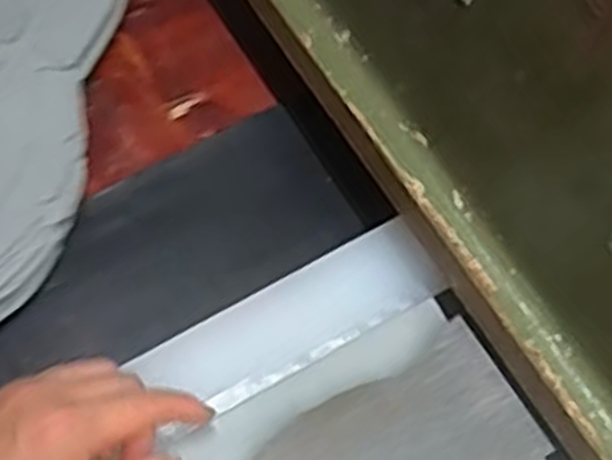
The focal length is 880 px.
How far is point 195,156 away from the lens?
55.0cm

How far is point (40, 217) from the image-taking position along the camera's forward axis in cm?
47.6

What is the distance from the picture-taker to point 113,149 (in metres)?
0.547

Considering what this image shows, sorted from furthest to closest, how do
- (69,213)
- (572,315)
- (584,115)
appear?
(69,213) → (572,315) → (584,115)

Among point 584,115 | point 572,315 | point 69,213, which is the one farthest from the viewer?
point 69,213

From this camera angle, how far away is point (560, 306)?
0.424m

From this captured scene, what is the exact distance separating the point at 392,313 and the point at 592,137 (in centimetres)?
16.2

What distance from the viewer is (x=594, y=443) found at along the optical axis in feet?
1.336

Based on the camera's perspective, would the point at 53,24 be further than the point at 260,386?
Yes

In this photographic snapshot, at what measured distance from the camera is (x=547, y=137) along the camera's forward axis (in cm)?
38.5

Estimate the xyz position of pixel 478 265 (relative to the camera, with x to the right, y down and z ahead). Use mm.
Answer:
(85, 18, 441)

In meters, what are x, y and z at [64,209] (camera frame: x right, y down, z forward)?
(-0.135, -0.012, 0.485)

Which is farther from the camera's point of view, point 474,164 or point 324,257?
point 324,257

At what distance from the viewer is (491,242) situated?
0.443m

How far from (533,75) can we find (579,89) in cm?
2.5

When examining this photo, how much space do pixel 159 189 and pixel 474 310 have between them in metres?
0.205

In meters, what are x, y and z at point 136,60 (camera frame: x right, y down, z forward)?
(-0.112, -0.111, 0.579)

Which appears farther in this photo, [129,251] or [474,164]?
[129,251]

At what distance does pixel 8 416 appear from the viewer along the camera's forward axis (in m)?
0.370

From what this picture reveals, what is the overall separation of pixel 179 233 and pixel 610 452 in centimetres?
26.2

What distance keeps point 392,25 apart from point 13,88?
22.7 cm

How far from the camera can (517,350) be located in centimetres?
42.9

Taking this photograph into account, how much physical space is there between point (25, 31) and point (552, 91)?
32.5 cm
